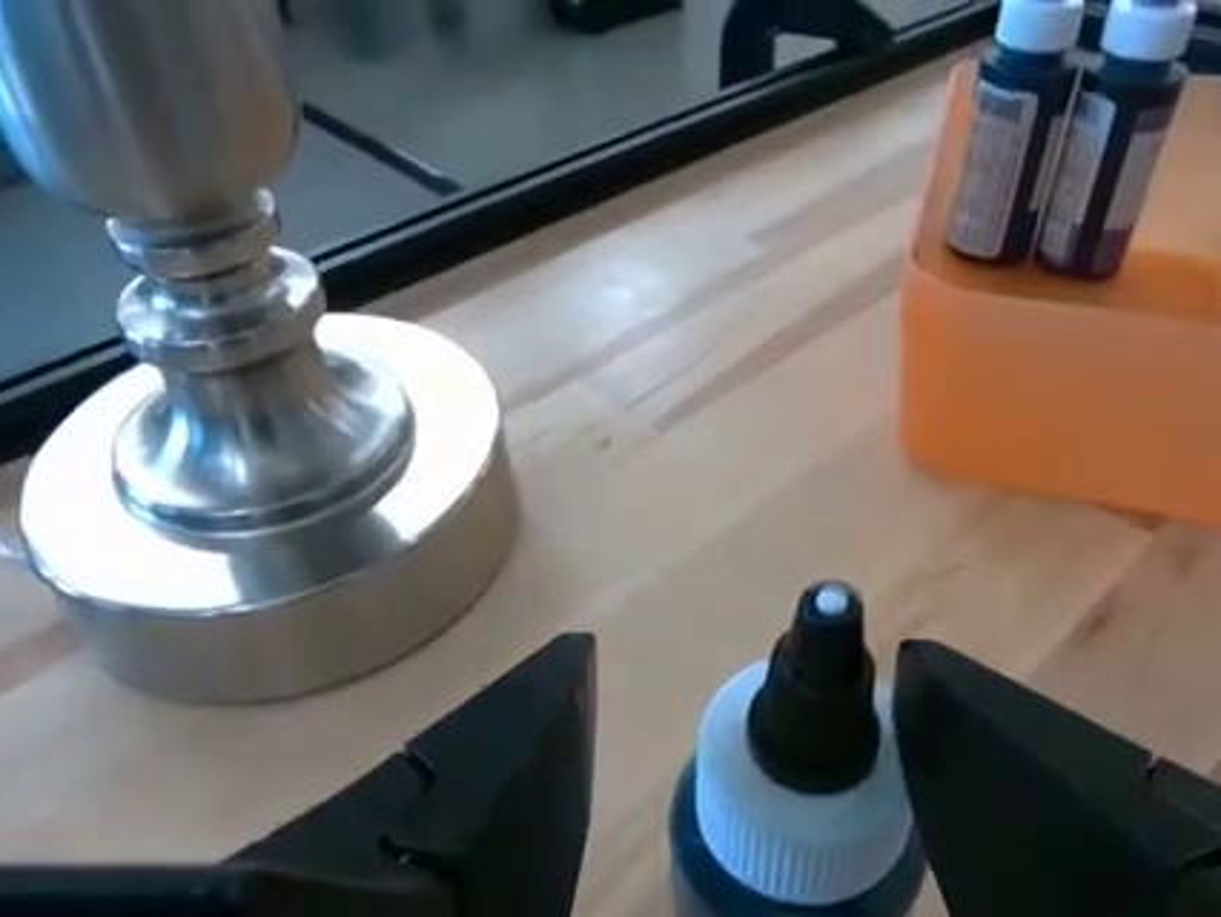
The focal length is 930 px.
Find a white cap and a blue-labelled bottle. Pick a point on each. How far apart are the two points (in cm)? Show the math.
White cap: at (806, 846), depth ≈ 10.5 cm
Blue-labelled bottle: at (1024, 58), depth ≈ 31.8 cm
Gap in the image plane ≈ 22.5 cm
Depth gap = 31.8 - 10.5 = 21.3 cm
Straight-line distance = √(gap in the image plane² + depth gap²) = √(22.5² + 21.3²) = 31.0 cm
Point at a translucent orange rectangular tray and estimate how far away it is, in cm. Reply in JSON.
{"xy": [1150, 391], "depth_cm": 24.2}
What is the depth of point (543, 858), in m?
0.079
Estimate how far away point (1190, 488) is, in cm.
26.4
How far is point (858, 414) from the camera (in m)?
0.313
